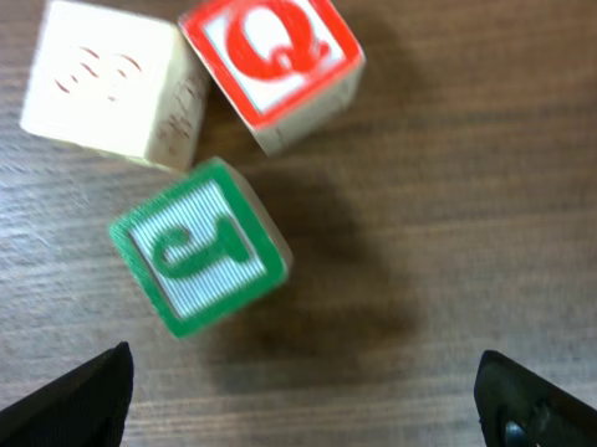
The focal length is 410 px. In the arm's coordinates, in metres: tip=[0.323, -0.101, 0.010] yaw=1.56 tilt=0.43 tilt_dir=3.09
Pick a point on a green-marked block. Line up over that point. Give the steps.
Green-marked block: pixel (199, 241)
Going straight down, the gripper lands at: (302, 343)
Offset right in the image ≈ -0.022 m
Offset up in the image ≈ 0.031 m
Image right, in the arm's axes = (cos(yaw), sin(yaw)) = (cos(1.56), sin(1.56)) = (0.011, 1.000)
Image up, in the arm's axes = (-sin(yaw), cos(yaw)) = (-1.000, 0.011)
Move = offset right * image right + offset up * image up = -0.022 * (0.011, 1.000) + 0.031 * (-1.000, 0.011) = (-0.031, -0.022) m
Goal = tip + move = (0.323, -0.101) + (-0.031, -0.022) = (0.292, -0.123) m
Distance to move = sqrt((-0.031)^2 + (-0.022)^2) = 0.038 m
Lined up before moving (within 0.02 m)? 0.038 >= 0.02, so no
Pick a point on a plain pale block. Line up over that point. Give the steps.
Plain pale block: pixel (118, 78)
Going straight down, the gripper lands at: (302, 343)
Offset right in the image ≈ -0.041 m
Offset up in the image ≈ 0.066 m
Image right, in the arm's axes = (cos(yaw), sin(yaw)) = (cos(1.56), sin(1.56)) = (0.011, 1.000)
Image up, in the arm's axes = (-sin(yaw), cos(yaw)) = (-1.000, 0.011)
Move = offset right * image right + offset up * image up = -0.041 * (0.011, 1.000) + 0.066 * (-1.000, 0.011) = (-0.066, -0.040) m
Goal = tip + move = (0.323, -0.101) + (-0.066, -0.040) = (0.257, -0.141) m
Distance to move = sqrt((-0.066)^2 + (-0.040)^2) = 0.077 m
Lined up before moving (within 0.02 m)? 0.077 >= 0.02, so no
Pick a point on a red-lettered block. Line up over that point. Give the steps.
Red-lettered block: pixel (276, 47)
Going straight down, the gripper lands at: (302, 343)
Offset right in the image ≈ -0.007 m
Offset up in the image ≈ 0.072 m
Image right, in the arm's axes = (cos(yaw), sin(yaw)) = (cos(1.56), sin(1.56)) = (0.011, 1.000)
Image up, in the arm's axes = (-sin(yaw), cos(yaw)) = (-1.000, 0.011)
Move = offset right * image right + offset up * image up = -0.007 * (0.011, 1.000) + 0.072 * (-1.000, 0.011) = (-0.072, -0.006) m
Goal = tip + move = (0.323, -0.101) + (-0.072, -0.006) = (0.251, -0.107) m
Distance to move = sqrt((-0.072)^2 + (-0.006)^2) = 0.072 m
Lined up before moving (within 0.02 m)? 0.072 >= 0.02, so no
